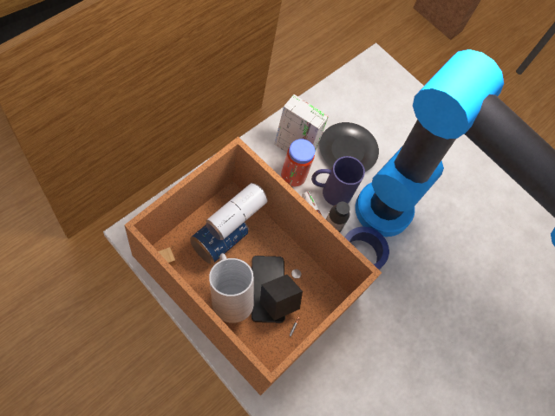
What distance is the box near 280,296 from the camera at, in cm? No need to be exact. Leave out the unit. 119
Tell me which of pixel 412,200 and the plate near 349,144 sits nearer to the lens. pixel 412,200
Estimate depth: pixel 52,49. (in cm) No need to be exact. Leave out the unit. 128
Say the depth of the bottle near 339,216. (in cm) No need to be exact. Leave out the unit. 129
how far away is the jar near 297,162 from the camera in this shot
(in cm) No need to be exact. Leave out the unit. 129
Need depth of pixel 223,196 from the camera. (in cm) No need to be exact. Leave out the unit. 136
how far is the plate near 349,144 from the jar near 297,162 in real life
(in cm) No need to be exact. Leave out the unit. 22
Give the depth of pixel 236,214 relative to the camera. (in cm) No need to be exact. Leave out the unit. 120
